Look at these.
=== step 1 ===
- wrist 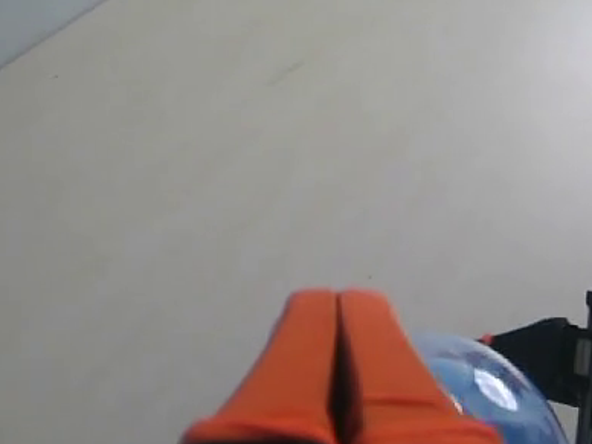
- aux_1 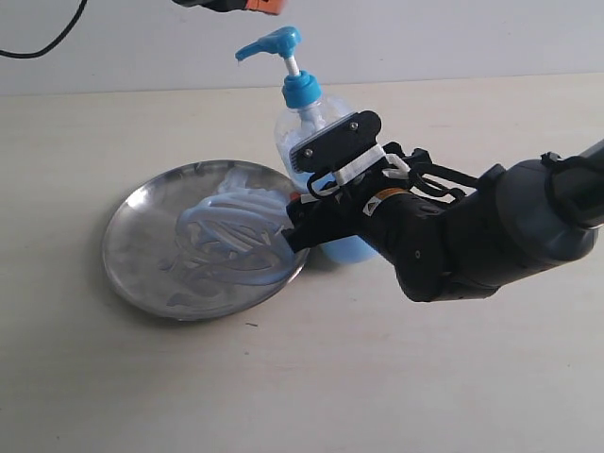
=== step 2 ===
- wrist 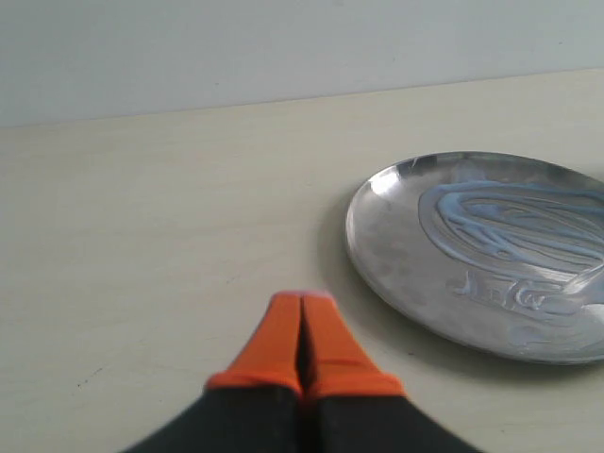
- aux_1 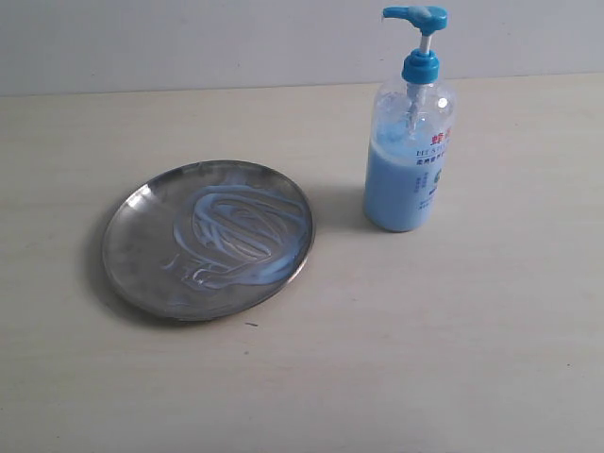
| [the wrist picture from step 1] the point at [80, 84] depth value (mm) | 487 |
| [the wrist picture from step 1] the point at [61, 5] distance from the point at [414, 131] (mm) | 248 |
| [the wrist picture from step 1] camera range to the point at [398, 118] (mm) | 494 |
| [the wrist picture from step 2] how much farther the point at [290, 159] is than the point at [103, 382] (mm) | 220 |
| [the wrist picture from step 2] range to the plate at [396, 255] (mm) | 380 |
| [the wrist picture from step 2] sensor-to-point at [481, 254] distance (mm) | 377 |
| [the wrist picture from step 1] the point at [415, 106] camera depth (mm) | 501 |
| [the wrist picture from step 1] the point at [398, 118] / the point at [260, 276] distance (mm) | 148 |
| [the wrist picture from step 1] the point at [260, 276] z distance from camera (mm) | 430 |
